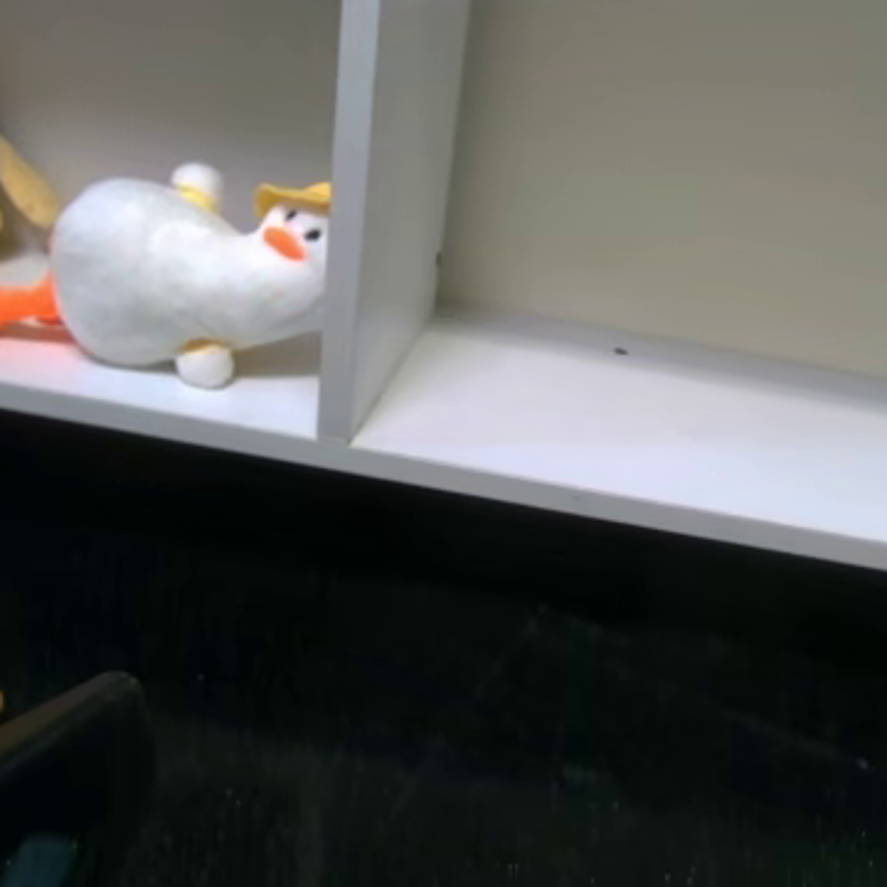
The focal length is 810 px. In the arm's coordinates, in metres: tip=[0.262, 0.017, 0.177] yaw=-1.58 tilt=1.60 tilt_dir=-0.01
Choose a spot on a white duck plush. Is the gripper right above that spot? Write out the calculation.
White duck plush: pixel (181, 291)
Where the gripper would land: below the image
Gap right in the image ~ -0.140 m
Gap up in the image ~ 0.231 m
Image right, in the arm's axes = (cos(yaw), sin(yaw)) = (cos(-1.58), sin(-1.58)) = (-0.009, -1.000)
Image up, in the arm's axes = (-sin(yaw), cos(yaw)) = (1.000, -0.009)
Move = gap right * image right + gap up * image up = -0.140 * (-0.009, -1.000) + 0.231 * (1.000, -0.009) = (0.232, 0.138) m
New position = tip + move = (0.262, 0.017) + (0.232, 0.138) = (0.494, 0.155) m
Length of the move = sqrt(0.232**2 + 0.138**2) = 0.270 m
Lined up (within 0.02 m)? 0.270 >= 0.02, so no
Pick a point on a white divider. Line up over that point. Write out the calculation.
White divider: pixel (400, 65)
Where the gripper would land: below the image
Gap right in the image ~ -0.061 m
Gap up in the image ~ 0.240 m
Image right, in the arm's axes = (cos(yaw), sin(yaw)) = (cos(-1.58), sin(-1.58)) = (-0.009, -1.000)
Image up, in the arm's axes = (-sin(yaw), cos(yaw)) = (1.000, -0.009)
Move = gap right * image right + gap up * image up = -0.061 * (-0.009, -1.000) + 0.240 * (1.000, -0.009) = (0.241, 0.059) m
New position = tip + move = (0.262, 0.017) + (0.241, 0.059) = (0.503, 0.076) m
Length of the move = sqrt(0.241**2 + 0.059**2) = 0.248 m
Lined up before the move (within 0.02 m)? 0.248 >= 0.02, so no
